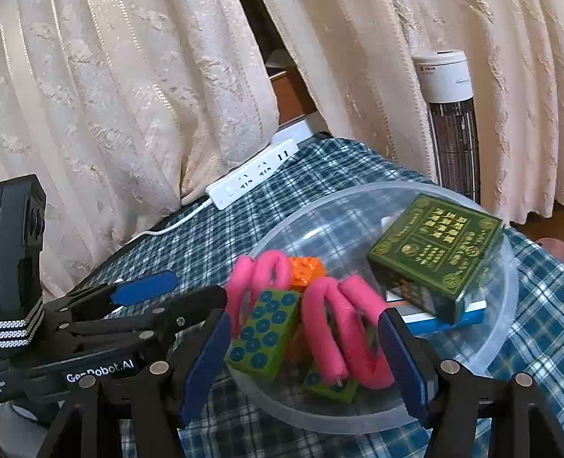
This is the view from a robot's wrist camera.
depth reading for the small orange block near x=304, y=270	9.0 in
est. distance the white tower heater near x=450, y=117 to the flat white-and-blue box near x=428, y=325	19.5 in
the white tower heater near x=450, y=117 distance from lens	17.6 in
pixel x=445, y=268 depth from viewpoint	4.9 in
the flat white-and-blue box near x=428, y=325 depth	5.5 in
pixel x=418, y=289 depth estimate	5.2 in
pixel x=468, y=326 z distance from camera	5.5 in
